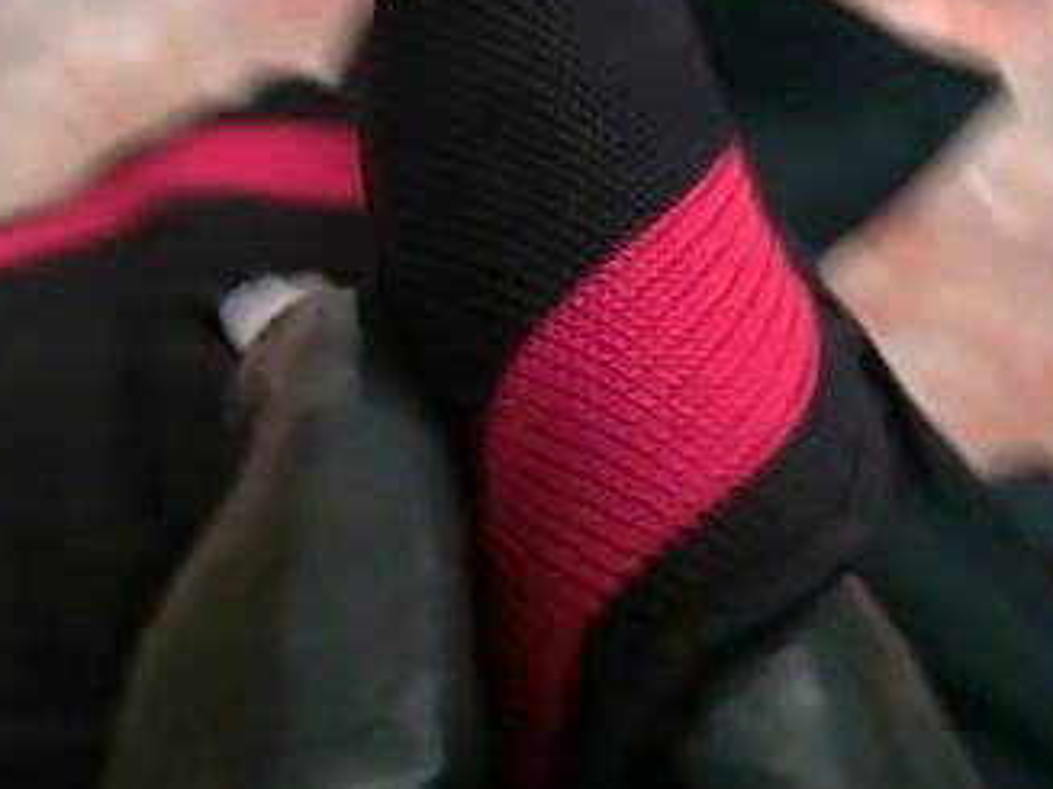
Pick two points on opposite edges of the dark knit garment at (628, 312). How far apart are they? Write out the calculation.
Real size ≈ 2.0 cm
Endpoints: (424, 369), (797, 267)
Size in the image = sqrt((797 - 424)^2 + (369 - 267)^2) = 387 px
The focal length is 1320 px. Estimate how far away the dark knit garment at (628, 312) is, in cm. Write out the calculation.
Distance = focal length * real size / size in the image = 1320 * 2.0 / 387 = 6.8 cm
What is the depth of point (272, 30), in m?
0.403
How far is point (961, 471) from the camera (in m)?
0.260
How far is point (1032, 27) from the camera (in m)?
0.467
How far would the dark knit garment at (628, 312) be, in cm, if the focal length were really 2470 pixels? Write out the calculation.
Distance = focal length * real size / size in the image = 2470 * 2.0 / 387 = 12.8 cm
